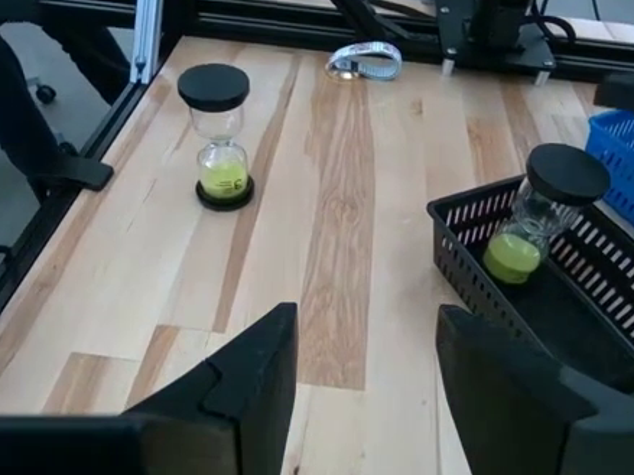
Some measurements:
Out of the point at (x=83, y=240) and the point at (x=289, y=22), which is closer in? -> The point at (x=83, y=240).
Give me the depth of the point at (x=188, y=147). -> 41.9 cm.
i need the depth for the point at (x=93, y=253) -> 33.5 cm.
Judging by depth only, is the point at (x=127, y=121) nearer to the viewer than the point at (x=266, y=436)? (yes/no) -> No.
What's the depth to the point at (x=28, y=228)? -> 34.7 cm.
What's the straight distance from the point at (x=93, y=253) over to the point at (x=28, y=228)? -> 5.8 cm.
